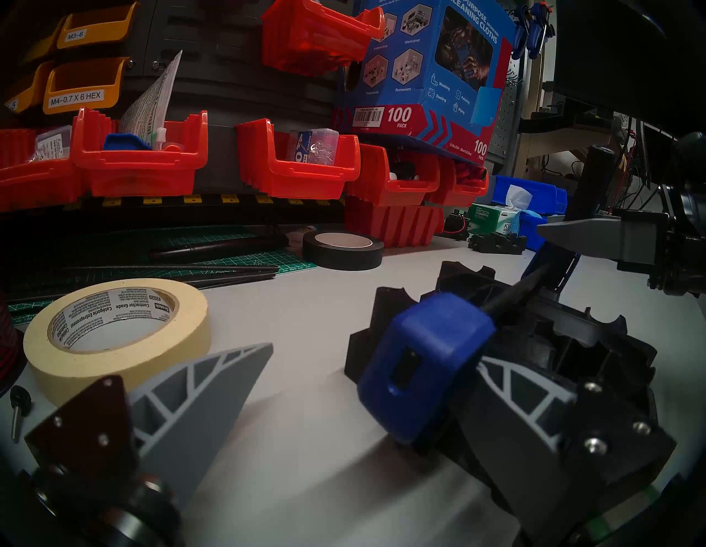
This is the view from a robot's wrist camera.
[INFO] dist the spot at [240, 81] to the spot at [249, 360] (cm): 40.9
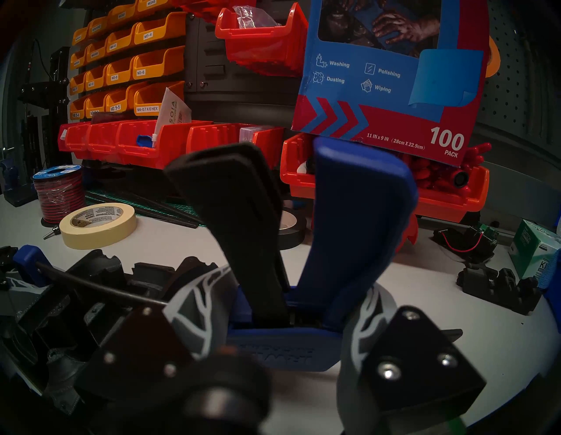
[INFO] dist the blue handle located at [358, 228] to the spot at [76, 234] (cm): 34.2
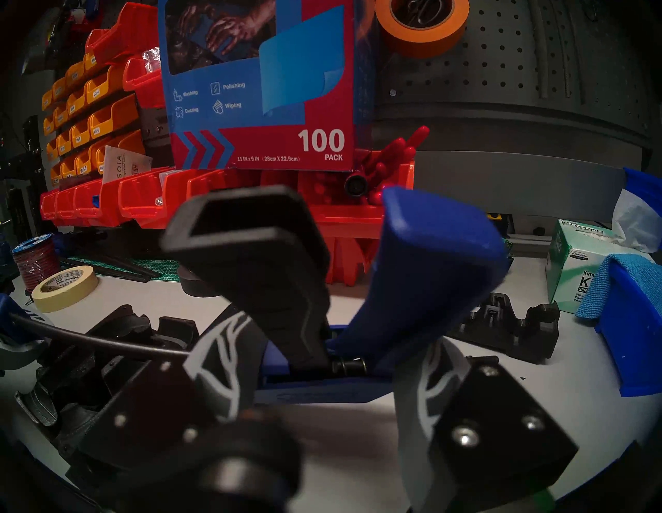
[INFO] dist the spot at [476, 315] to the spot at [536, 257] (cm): 24.5
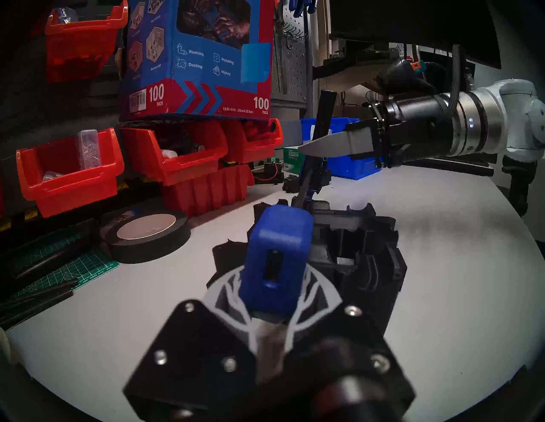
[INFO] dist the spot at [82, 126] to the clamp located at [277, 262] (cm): 40.9
